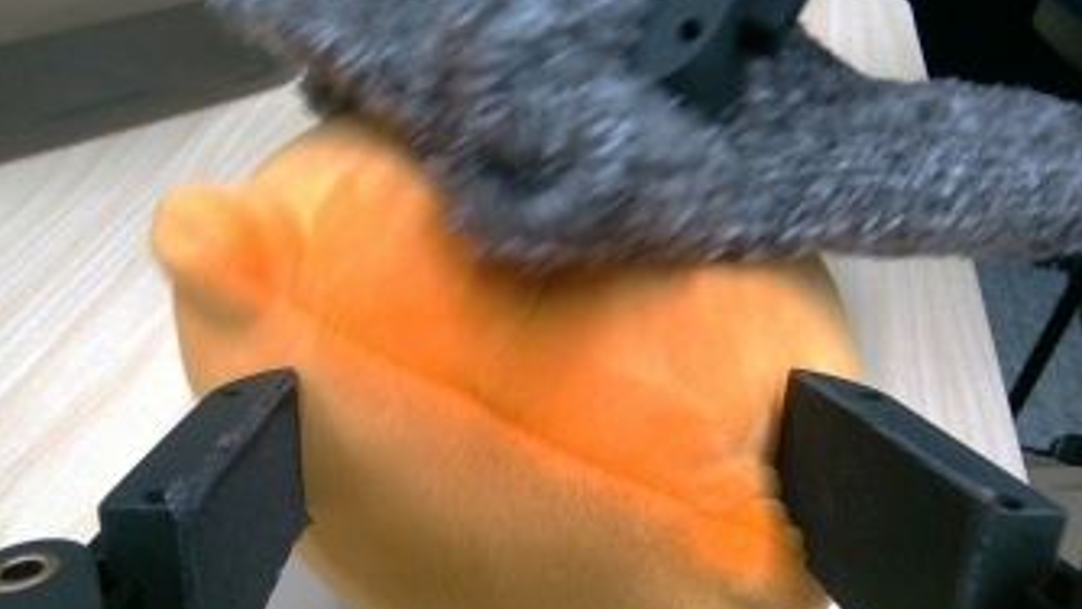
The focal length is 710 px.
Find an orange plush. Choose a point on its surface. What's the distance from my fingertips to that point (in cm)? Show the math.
Where the fingertips would meet: pixel (536, 413), depth: about 11.4 cm
Orange plush: pixel (549, 532), depth: about 9.7 cm
Forward = object depth - fingertip depth = 9.7 - 11.4 = -1.7 cm
Right of the fingertips: about 0.0 cm
Down from the fingertips: about 1.5 cm
Total distance = sqrt(forward^2 + right^2 + down^2) = sqrt((-1.7)^2 + 0.0^2 + 1.5^2) = 2.3 cm
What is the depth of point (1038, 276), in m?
1.157
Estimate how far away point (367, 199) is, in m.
0.104
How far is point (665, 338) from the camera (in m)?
0.097
